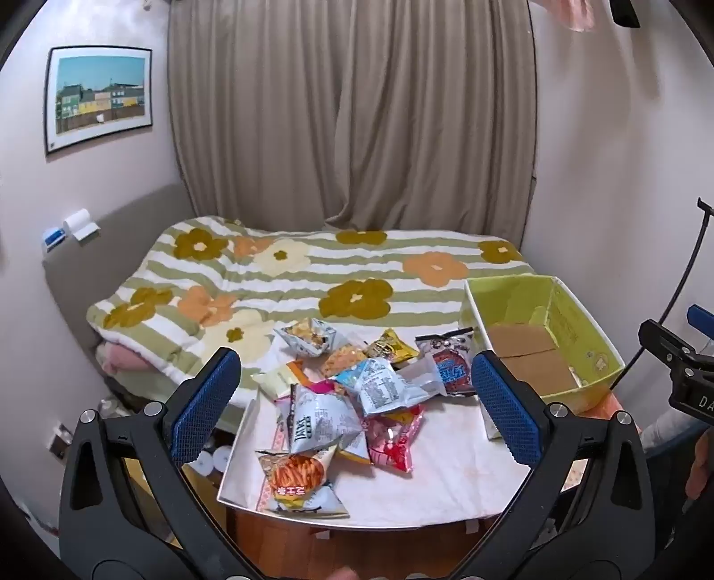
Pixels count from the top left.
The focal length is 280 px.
Say which is nearer to the lens: point [481, 179] or point [311, 457].
Answer:
Of point [481, 179] and point [311, 457], the camera is closer to point [311, 457].
How far is point [347, 186] from me, looking through this camera?
Answer:
The z-distance from the camera to point [347, 186] is 4.6 feet.
So is point [476, 209] further from the camera than 3.8 feet, would you say?
Answer:
yes
Depth to point [242, 73], please.
Answer:
Looking through the camera, point [242, 73] is about 4.0 feet away.
Camera-to-point [233, 103] range?
Answer:
From where the picture was taken, point [233, 103] is about 4.4 feet away.
Along the viewing direction, how far away is point [316, 112]?
Answer:
Point [316, 112] has a depth from the camera of 4.4 feet.
So how far is point [481, 179] from point [311, 457]?
Answer:
Going straight from point [481, 179] to point [311, 457] covers 5.1 feet.
